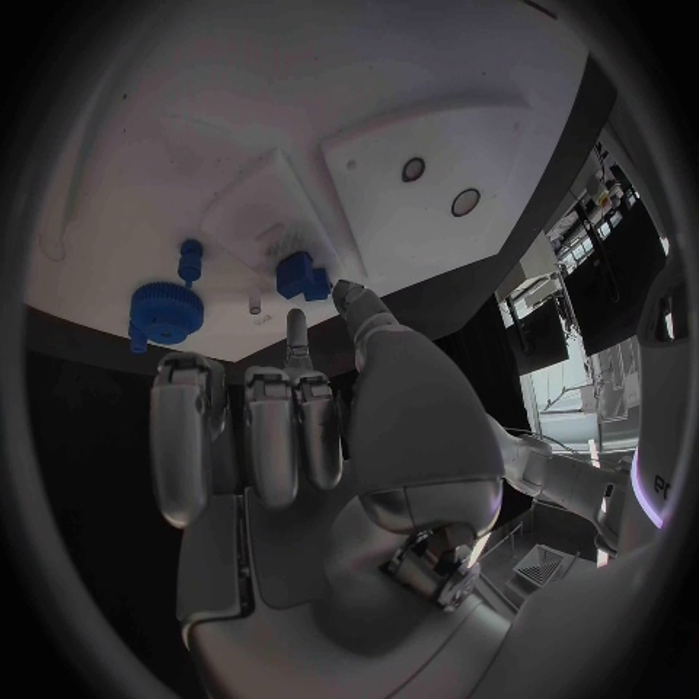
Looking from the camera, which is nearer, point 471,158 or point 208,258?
point 471,158

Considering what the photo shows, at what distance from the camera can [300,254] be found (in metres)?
0.116

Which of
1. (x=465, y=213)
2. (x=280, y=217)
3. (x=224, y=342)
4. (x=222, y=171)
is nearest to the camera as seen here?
(x=222, y=171)

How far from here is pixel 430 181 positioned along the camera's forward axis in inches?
3.55

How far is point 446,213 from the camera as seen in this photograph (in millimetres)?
115

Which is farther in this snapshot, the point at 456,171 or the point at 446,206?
the point at 446,206

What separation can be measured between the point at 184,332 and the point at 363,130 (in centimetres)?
16.7

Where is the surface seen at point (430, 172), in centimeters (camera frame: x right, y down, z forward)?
(4.7, -7.7, 8.5)

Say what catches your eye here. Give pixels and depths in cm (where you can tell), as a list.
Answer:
- small blue peg (190, 258): 8.8 cm
- white rectangular task board (431, 224): 12.4 cm
- toothed blue plastic gear (159, 309)

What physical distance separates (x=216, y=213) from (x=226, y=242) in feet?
0.058

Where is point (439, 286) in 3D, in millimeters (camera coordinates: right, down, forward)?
(128, -68, 242)

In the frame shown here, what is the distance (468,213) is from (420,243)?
44 mm

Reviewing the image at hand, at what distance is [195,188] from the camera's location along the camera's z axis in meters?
0.065

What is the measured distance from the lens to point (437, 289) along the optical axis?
0.822 feet

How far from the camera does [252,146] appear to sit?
0.061 meters

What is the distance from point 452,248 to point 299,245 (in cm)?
13.8

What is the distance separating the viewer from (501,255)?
0.199 meters

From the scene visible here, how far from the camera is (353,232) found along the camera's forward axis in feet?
0.381
